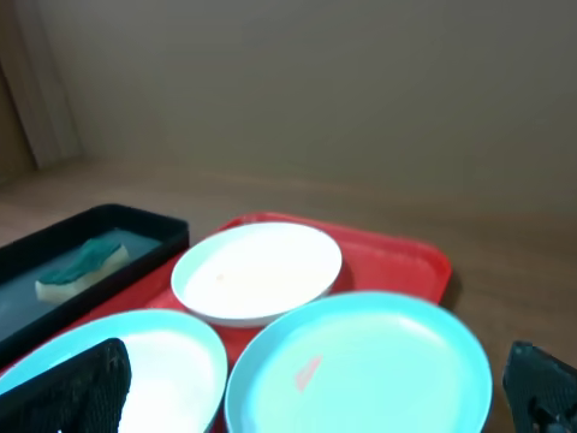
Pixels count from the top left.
[INFO] distance from the spot at [119, 66] to the spot at [573, 235] (inches): 34.8
[INFO] the spot at [95, 112] farther than the spot at [517, 193] by (inches): 16.6
[INFO] distance camera to the spot at [279, 212] (inches): 23.7
[INFO] the spot at [107, 283] depth value (inches): 16.2
[INFO] depth of the spot at [573, 235] (inches): 18.2
[INFO] farther item, the spot at [119, 66] vs the spot at [415, 165]: spot at [119, 66]
